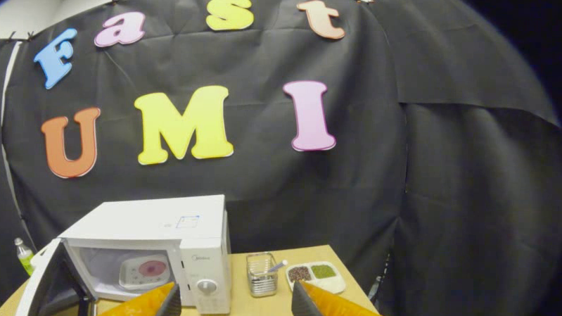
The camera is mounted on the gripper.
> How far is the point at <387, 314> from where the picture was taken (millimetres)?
About 895 millimetres.
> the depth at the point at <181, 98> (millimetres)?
About 781 millimetres.
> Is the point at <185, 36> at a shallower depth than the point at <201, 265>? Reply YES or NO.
NO.
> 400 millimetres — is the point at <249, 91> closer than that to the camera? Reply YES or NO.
NO.
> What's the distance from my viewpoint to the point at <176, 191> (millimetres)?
About 786 millimetres.
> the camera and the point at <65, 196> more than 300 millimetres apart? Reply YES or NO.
YES.
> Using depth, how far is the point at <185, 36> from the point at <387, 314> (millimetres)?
About 1868 millimetres.
